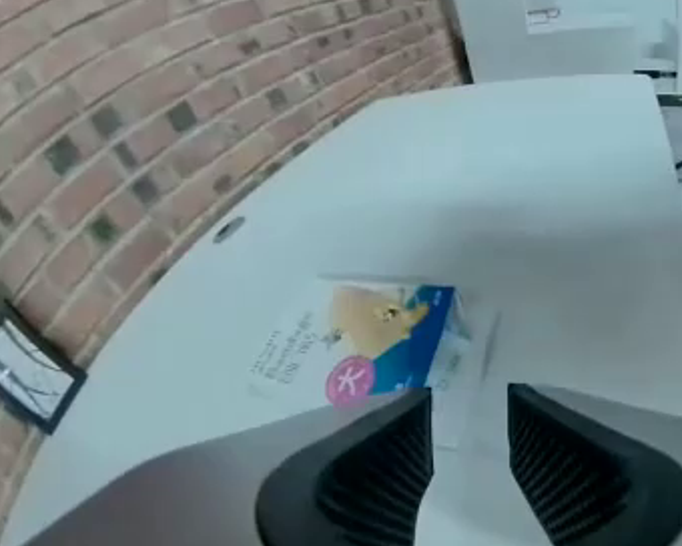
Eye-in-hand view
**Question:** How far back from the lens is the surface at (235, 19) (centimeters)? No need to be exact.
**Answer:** about 49 cm

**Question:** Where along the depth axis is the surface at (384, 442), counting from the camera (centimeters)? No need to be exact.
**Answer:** about 9 cm

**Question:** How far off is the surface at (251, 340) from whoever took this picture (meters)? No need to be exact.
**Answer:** about 0.28 m

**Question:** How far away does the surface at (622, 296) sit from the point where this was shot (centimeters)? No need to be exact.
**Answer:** about 12 cm

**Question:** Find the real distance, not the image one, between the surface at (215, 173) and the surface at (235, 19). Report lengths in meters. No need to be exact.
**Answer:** about 0.29 m

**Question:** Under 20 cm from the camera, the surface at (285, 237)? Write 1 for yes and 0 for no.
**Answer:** 0

